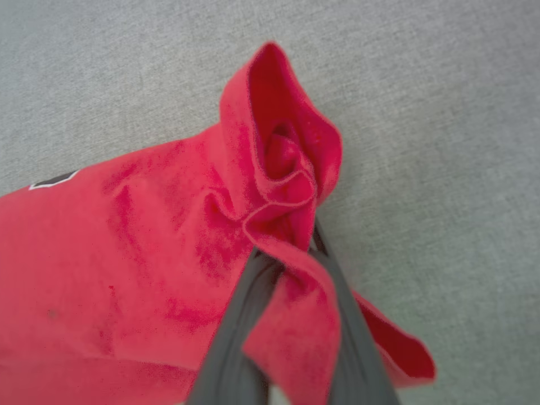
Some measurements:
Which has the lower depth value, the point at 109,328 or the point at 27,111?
When the point at 109,328 and the point at 27,111 are compared by distance to the camera, the closer is the point at 109,328.

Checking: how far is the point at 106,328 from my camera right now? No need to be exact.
Measured from the camera, the point at 106,328 is 0.14 m away.

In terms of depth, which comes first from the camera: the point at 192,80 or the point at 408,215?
Of the point at 192,80 and the point at 408,215, the camera is closer to the point at 408,215.

